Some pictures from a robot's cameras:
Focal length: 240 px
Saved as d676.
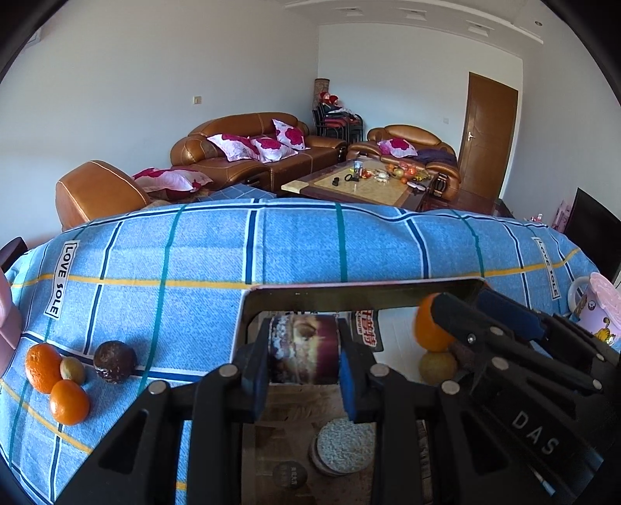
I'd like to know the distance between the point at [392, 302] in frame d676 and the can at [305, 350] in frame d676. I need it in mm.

108 millimetres

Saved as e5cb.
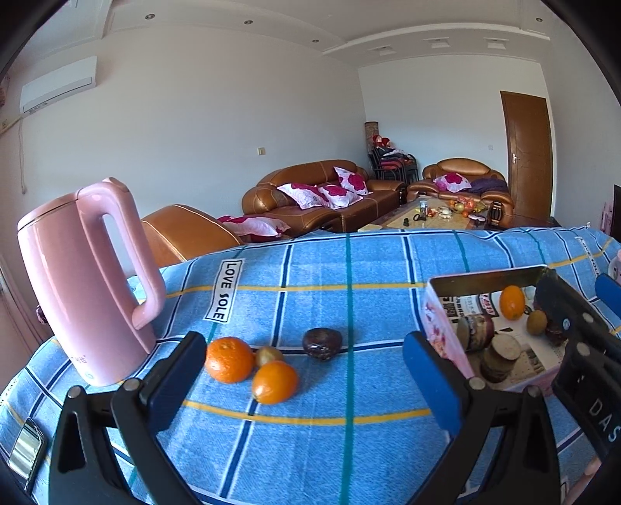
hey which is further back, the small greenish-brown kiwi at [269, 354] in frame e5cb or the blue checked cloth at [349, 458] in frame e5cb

the small greenish-brown kiwi

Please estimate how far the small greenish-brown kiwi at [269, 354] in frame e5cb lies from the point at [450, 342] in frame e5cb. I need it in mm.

152 millimetres

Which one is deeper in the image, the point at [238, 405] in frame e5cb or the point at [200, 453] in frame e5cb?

the point at [238, 405] in frame e5cb

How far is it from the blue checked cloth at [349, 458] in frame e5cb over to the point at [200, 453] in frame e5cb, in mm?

111 millimetres

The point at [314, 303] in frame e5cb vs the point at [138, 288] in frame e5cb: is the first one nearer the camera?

yes

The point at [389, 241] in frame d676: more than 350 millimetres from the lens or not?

no

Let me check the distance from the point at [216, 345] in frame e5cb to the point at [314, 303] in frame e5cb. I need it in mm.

119 millimetres

